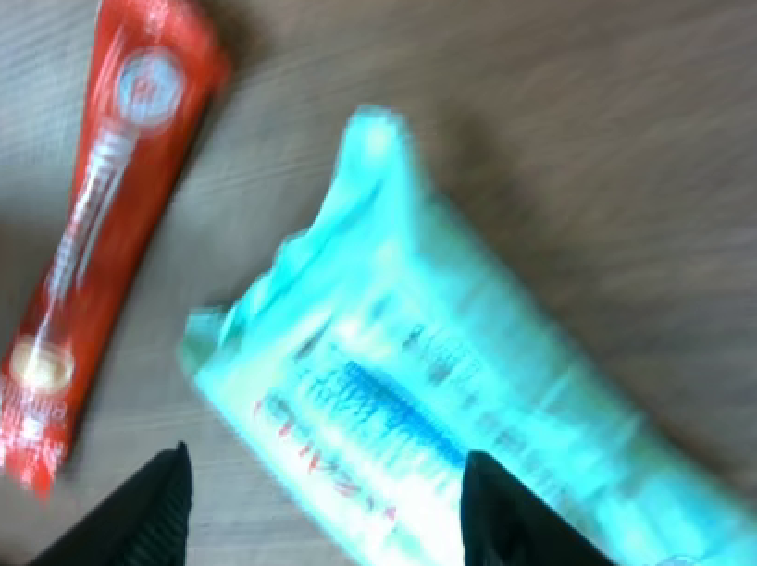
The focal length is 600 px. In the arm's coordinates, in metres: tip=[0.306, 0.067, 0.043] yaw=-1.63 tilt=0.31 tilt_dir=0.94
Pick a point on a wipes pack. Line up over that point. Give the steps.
Wipes pack: at (387, 363)
Spot straight below the gripper: (357, 409)
Offset right in the image: about 0.005 m
Offset up in the image: about 0.009 m
Image right, in the arm's axes = (cos(yaw), sin(yaw)) = (cos(-1.63), sin(-1.63)) = (-0.059, -0.998)
Image up, in the arm's axes = (-sin(yaw), cos(yaw)) = (0.998, -0.059)
Move = offset right * image right + offset up * image up = 0.005 * (-0.059, -0.998) + 0.009 * (0.998, -0.059) = (0.009, -0.006) m
Goal = tip + move = (0.306, 0.067) + (0.009, -0.006) = (0.315, 0.061) m
Distance to move = sqrt(0.009^2 + (-0.006)^2) = 0.011 m
Lined up to begin with (within 0.02 m)? 0.011 < 0.02, so yes
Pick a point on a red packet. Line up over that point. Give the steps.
Red packet: at (160, 65)
Spot straight below the gripper: (357, 409)
Offset right in the image: about -0.050 m
Offset up in the image: about 0.065 m
Image right, in the arm's axes = (cos(yaw), sin(yaw)) = (cos(-1.63), sin(-1.63)) = (-0.059, -0.998)
Image up, in the arm's axes = (-sin(yaw), cos(yaw)) = (0.998, -0.059)
Move = offset right * image right + offset up * image up = -0.050 * (-0.059, -0.998) + 0.065 * (0.998, -0.059) = (0.068, 0.046) m
Goal = tip + move = (0.306, 0.067) + (0.068, 0.046) = (0.374, 0.113) m
Distance to move = sqrt(0.068^2 + 0.046^2) = 0.082 m
Lined up to begin with (within 0.02 m)? 0.082 >= 0.02, so no
